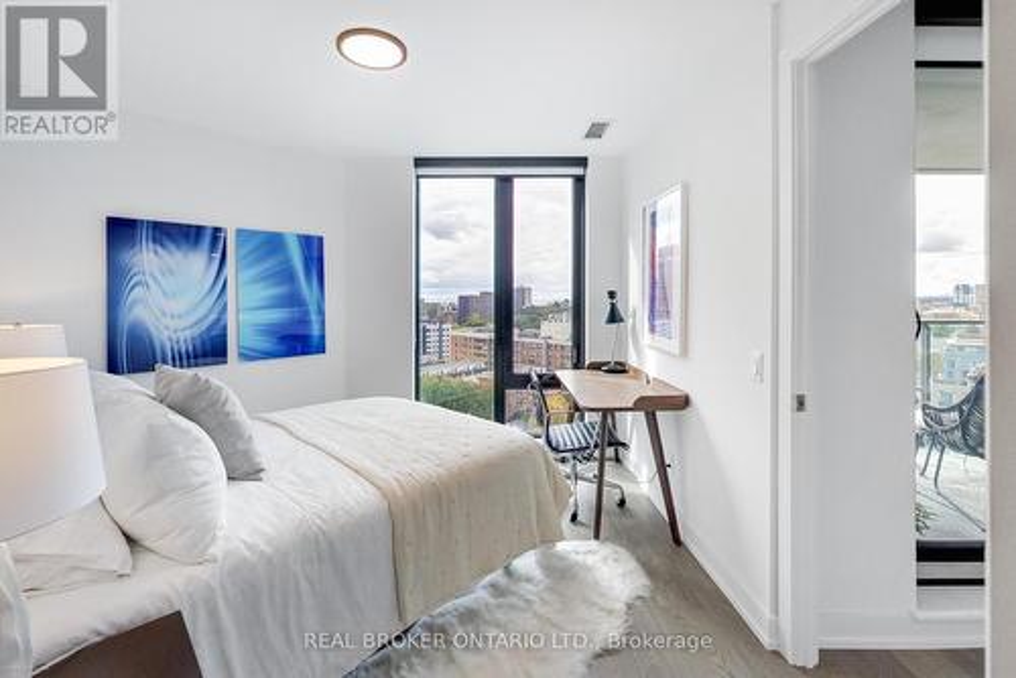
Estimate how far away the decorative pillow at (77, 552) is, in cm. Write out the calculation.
Edges: (17, 576), (123, 534)
True span ≈ 27.1 cm
Span in the image = √((123 − 17)² + (576 − 534)²) = 114 px
Focal length ≈ 470 px
Distance from the camera = focal length × true span ÷ span in the image = 470 × 27.1 ÷ 114 = 111.7 cm
